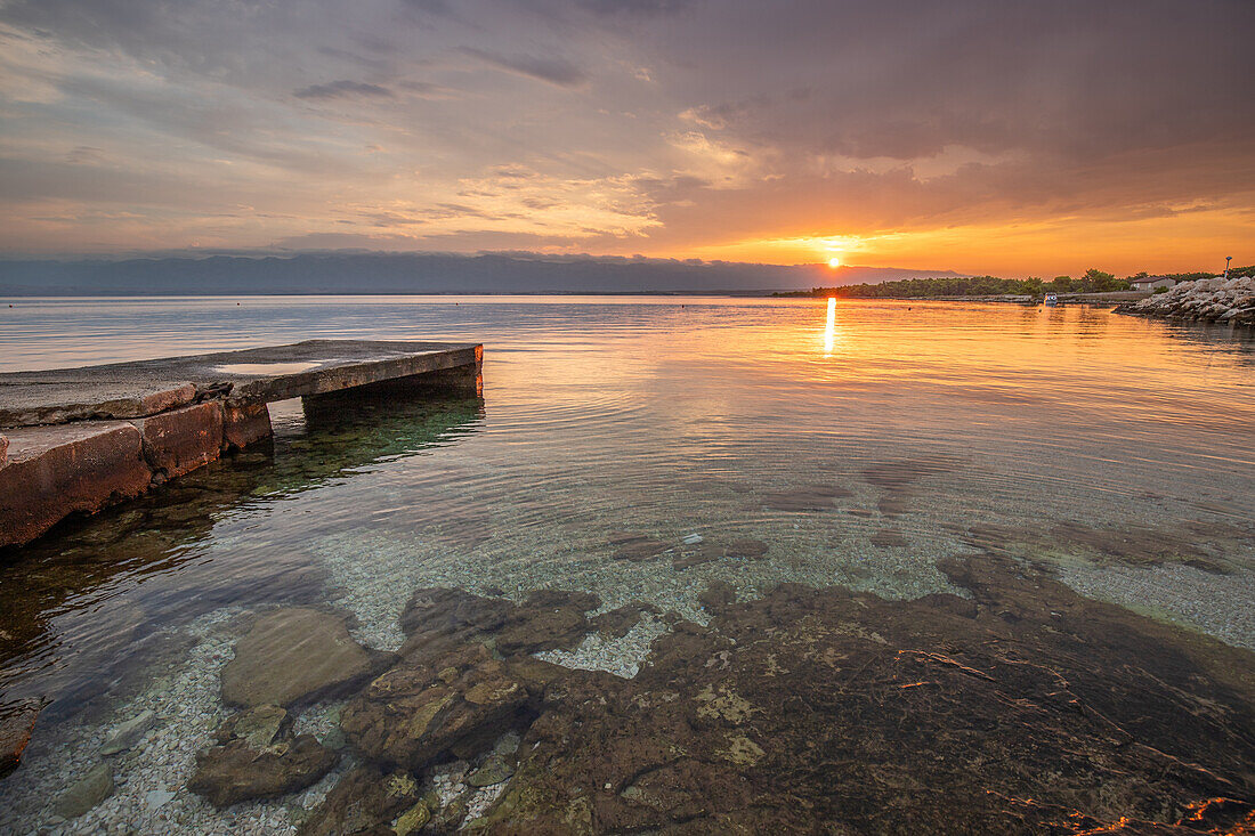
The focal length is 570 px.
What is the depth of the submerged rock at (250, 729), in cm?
285.9
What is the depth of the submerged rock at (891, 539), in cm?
502.3
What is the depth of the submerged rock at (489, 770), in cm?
259.8
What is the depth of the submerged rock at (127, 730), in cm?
282.4
